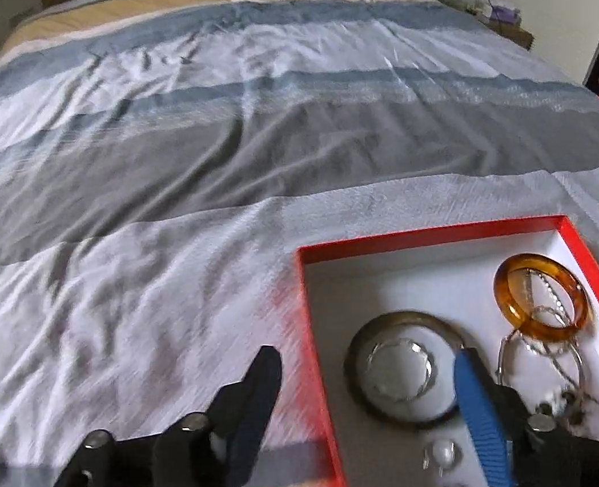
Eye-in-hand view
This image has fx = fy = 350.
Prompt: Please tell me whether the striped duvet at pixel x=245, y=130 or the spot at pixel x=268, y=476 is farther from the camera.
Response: The striped duvet at pixel x=245, y=130

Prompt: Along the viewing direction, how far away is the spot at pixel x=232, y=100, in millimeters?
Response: Approximately 407 mm

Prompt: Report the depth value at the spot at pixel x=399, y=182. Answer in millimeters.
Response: Approximately 285 mm

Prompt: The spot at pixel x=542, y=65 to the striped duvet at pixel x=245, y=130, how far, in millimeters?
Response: Approximately 653 mm

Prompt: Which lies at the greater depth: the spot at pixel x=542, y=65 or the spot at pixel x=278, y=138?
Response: The spot at pixel x=542, y=65

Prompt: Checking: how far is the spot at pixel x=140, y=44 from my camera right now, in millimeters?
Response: Approximately 654 mm

